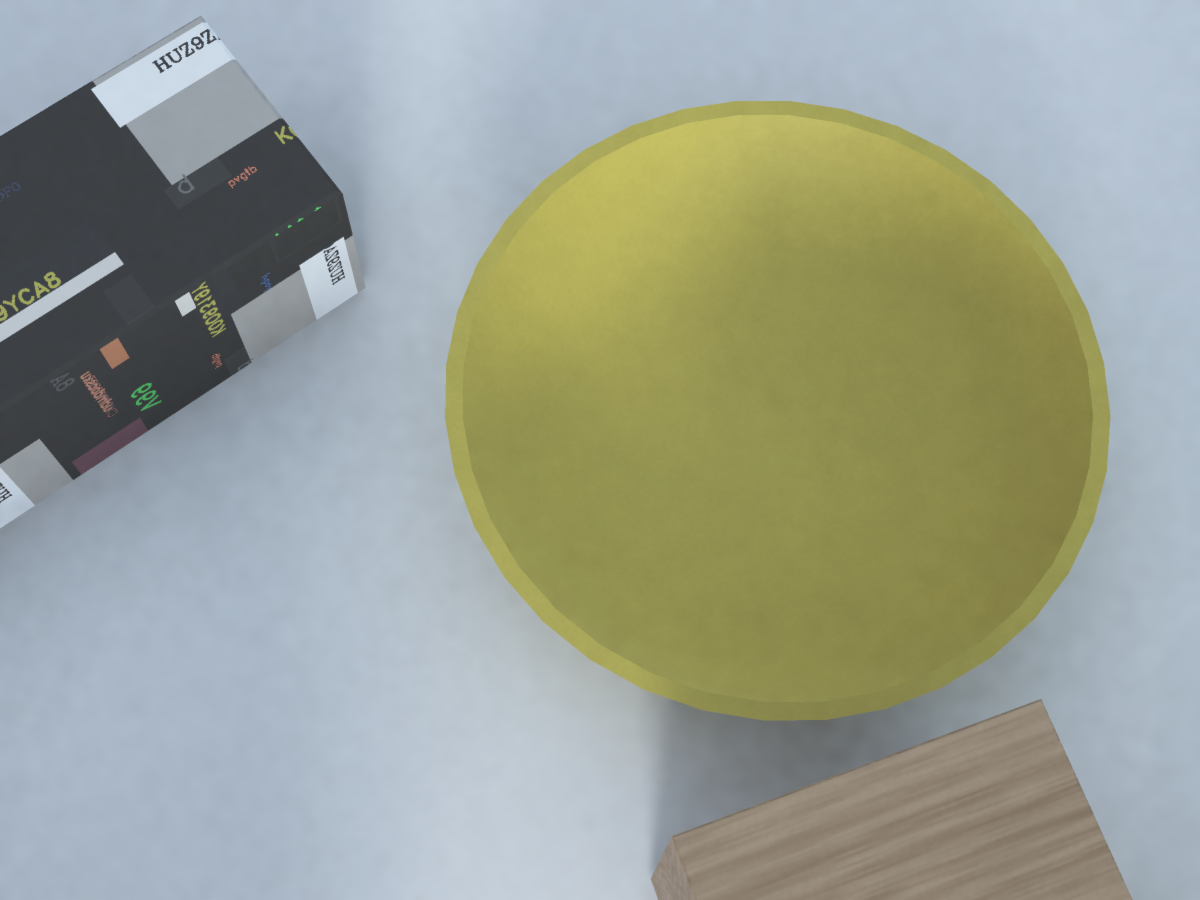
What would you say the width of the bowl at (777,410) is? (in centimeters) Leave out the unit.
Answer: 11.4
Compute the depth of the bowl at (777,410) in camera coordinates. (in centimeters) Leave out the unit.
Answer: 31.8
